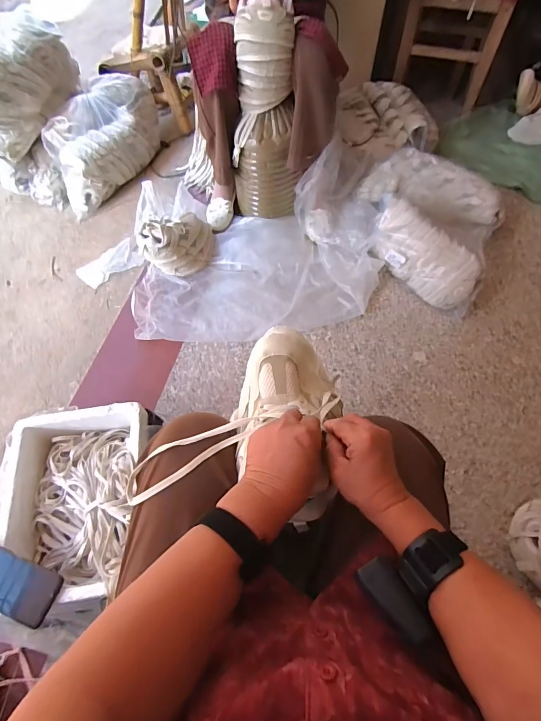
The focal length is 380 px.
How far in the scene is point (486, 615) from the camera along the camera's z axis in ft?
0.95

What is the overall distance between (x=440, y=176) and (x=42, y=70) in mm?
1242

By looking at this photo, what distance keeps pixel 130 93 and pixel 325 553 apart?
1543 millimetres

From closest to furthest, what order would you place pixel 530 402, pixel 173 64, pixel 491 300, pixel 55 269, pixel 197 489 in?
1. pixel 197 489
2. pixel 530 402
3. pixel 491 300
4. pixel 55 269
5. pixel 173 64

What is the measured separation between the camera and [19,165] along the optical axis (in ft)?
4.14

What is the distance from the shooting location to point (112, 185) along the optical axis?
1.33 m

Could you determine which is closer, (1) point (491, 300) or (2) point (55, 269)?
(1) point (491, 300)

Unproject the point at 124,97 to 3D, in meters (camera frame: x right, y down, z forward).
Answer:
(-0.502, -0.903, 1.298)

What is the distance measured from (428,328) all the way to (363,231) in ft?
1.12

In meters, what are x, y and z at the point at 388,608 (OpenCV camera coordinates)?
(0.102, 0.215, 0.327)

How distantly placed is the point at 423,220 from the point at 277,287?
43.6cm

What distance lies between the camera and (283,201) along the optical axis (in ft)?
3.77

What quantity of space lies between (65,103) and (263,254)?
2.808 feet

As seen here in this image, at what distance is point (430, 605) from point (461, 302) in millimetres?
873

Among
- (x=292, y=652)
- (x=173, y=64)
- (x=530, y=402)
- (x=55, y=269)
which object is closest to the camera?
(x=292, y=652)

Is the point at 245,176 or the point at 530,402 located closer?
the point at 530,402

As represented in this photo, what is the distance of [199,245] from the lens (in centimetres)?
110.2

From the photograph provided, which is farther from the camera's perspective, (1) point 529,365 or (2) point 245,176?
(2) point 245,176

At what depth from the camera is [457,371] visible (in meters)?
0.98

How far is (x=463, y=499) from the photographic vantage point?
83.3 cm

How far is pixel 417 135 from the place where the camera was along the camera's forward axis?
1.23 meters

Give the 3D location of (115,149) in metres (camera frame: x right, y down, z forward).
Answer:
(-0.518, -0.705, 1.263)

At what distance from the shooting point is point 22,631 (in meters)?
0.67
